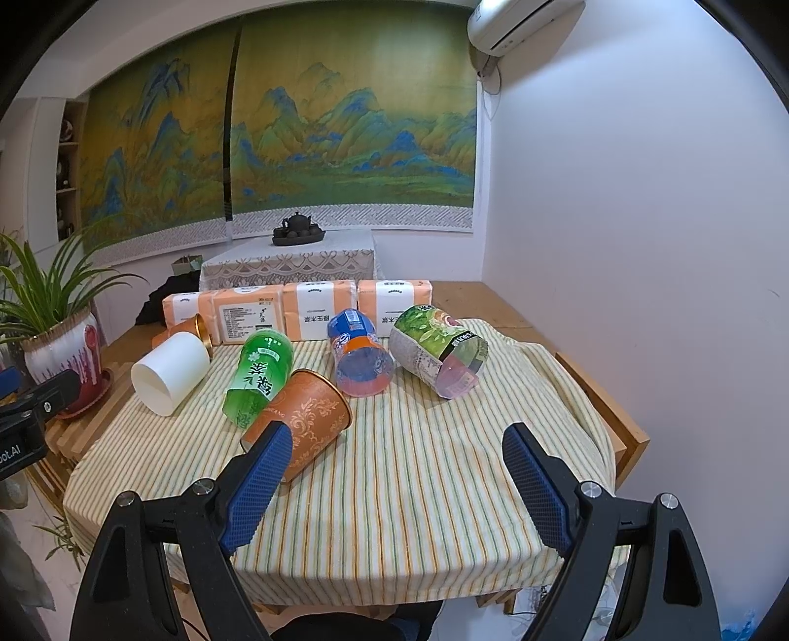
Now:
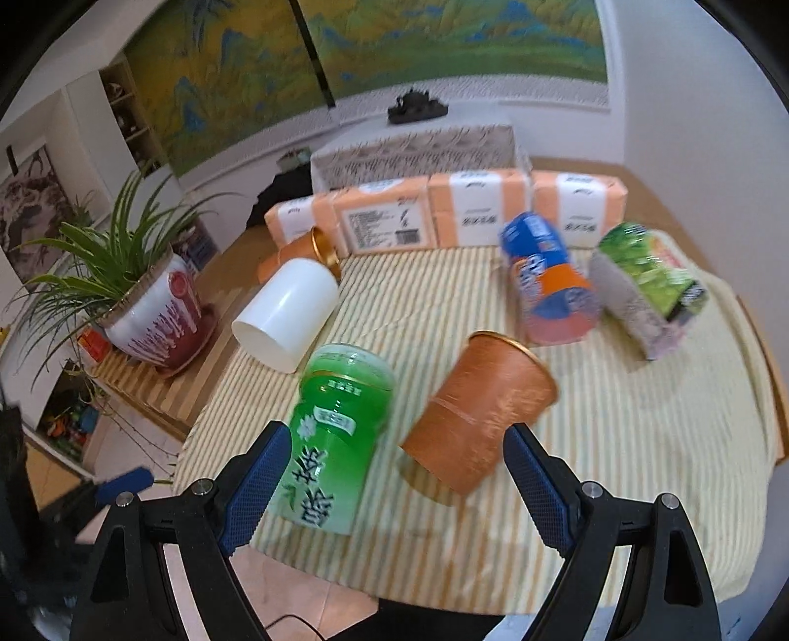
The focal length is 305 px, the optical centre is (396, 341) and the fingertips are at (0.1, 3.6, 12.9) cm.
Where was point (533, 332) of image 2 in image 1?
[344, 386]
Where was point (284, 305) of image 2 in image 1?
[171, 360]
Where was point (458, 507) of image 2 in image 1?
[285, 497]
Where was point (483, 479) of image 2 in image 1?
[302, 472]
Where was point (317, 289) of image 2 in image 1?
[195, 355]
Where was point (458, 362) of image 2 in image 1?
[281, 389]
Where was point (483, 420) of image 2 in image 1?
[291, 416]
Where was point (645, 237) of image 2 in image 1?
[430, 311]
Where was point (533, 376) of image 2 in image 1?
[326, 392]
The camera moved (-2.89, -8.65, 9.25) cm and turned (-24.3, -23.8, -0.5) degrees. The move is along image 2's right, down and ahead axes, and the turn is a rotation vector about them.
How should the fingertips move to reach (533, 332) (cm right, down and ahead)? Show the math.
Match in image 1: (344, 386)
Lens distortion: small
Without the rotation = (344, 386) rotated by (24.3, 23.8, 0.5) degrees = (475, 252)
Parallax in y = 252 - 332 = -80 px
Pixels from centre = 252 - 341 = -89 px
Depth = (focal length * move down - pixels from centre * move ahead) / parallax = (305 * (-8.65) - (-89) * 9.25) / (-80) = (-2638.25 - (-823.25)) / (-80) = -1815 / (-80) = 22.7 cm
Right of the camera ~ 11.0 cm
Down from the camera ~ -0.7 cm
From the fingertips = (right, down, depth) - fingertips = (11.0, -0.7, 22.7) - (0.1, 3.6, 12.9) = (10.9, -4.3, 9.8) cm
Between the fingers? no
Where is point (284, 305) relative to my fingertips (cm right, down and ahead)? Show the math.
Match in image 1: (171, 360)
Lens distortion: too large to triangulate
Depth by eye ~ 25.2 cm
Right of the camera ~ -9.7 cm
Down from the camera ~ -3.1 cm
From the fingertips = (right, down, depth) - fingertips = (-9.7, -3.1, 25.2) - (0.1, 3.6, 12.9) = (-9.8, -6.7, 12.3) cm
Between the fingers? no
